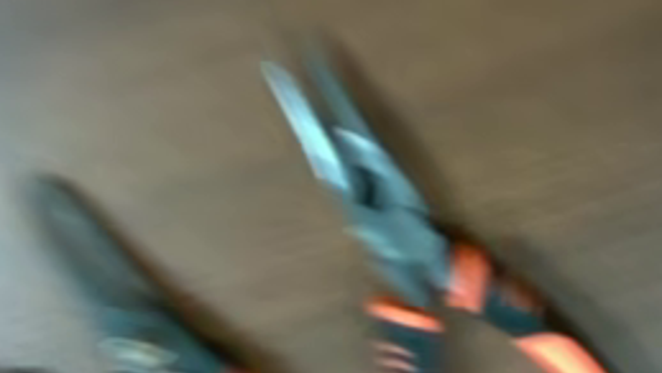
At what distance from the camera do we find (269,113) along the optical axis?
0.805 ft

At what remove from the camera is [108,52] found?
247 mm

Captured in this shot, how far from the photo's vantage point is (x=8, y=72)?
25.1 cm

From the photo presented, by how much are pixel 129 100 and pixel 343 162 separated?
6.7cm

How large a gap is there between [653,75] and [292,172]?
0.359 ft

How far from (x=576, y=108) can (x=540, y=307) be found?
5.8 centimetres

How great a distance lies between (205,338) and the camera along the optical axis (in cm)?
25.8

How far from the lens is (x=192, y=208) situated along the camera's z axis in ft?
0.83

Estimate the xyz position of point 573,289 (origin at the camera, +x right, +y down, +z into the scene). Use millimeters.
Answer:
(73, 31, 245)

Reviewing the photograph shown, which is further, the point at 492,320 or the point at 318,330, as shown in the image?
the point at 318,330

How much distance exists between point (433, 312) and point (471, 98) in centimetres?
6.3

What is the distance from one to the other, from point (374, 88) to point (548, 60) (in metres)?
0.05

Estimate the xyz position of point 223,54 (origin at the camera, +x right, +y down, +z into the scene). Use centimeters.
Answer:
(-3.1, -3.9, 24.4)

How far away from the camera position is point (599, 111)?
0.24 m

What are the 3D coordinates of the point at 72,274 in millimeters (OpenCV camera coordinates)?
(-75, 25, 256)

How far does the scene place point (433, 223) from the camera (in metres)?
0.24

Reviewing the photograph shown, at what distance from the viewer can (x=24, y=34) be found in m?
0.25

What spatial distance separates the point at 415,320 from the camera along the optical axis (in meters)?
0.23

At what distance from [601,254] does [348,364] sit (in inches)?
3.24
